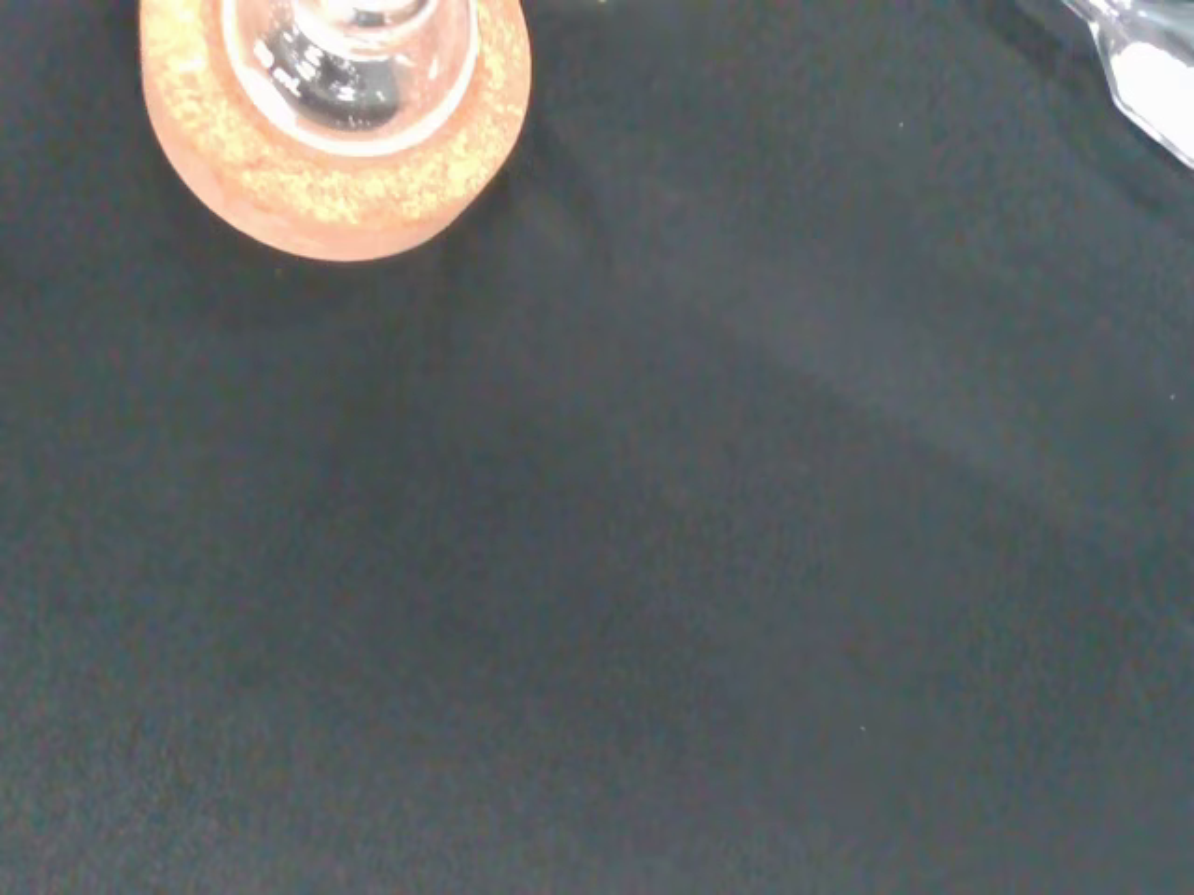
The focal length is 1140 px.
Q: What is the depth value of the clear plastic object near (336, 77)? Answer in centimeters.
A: 22.0 centimeters.
